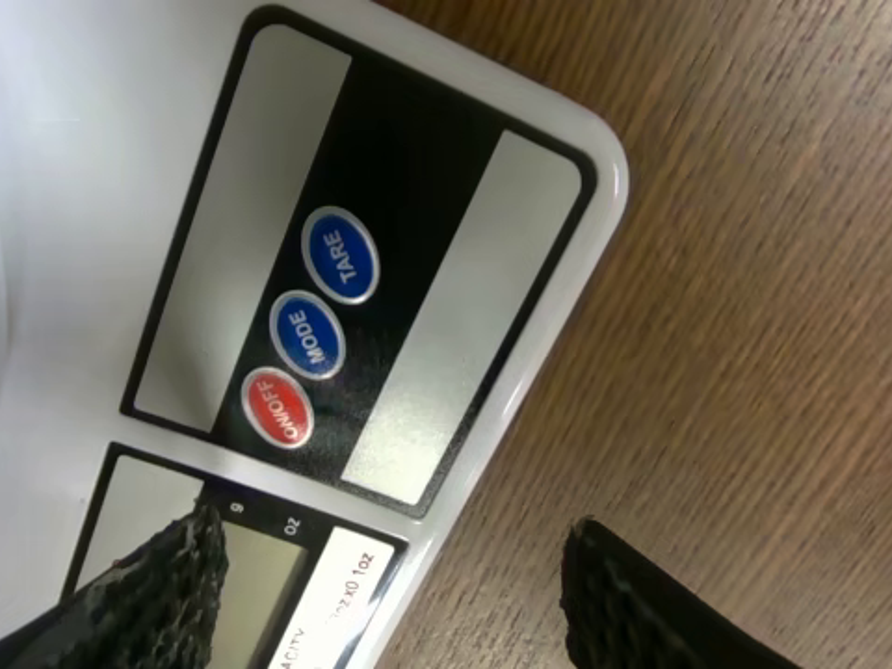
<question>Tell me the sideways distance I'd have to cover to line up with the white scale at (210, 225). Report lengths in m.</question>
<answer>0.028 meters to the left</answer>
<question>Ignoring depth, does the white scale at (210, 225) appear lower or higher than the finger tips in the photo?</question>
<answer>higher</answer>
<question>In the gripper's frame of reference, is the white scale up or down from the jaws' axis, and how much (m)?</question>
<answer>0.047 meters up</answer>
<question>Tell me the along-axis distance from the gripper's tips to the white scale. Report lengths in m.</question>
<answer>~0.019 meters</answer>
